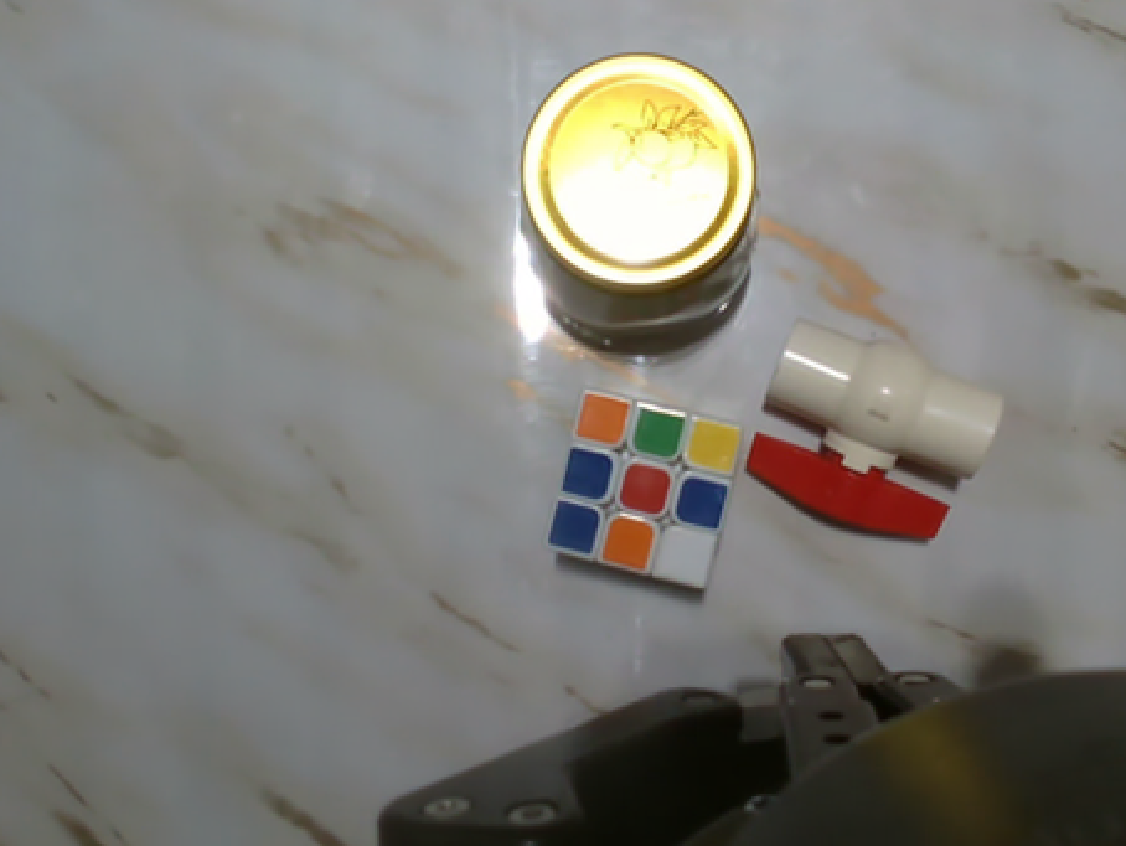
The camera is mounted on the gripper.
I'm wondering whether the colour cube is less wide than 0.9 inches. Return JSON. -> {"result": false}
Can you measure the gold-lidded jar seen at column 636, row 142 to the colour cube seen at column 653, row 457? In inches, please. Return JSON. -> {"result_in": 3.9}
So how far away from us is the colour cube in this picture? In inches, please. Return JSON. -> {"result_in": 14.3}
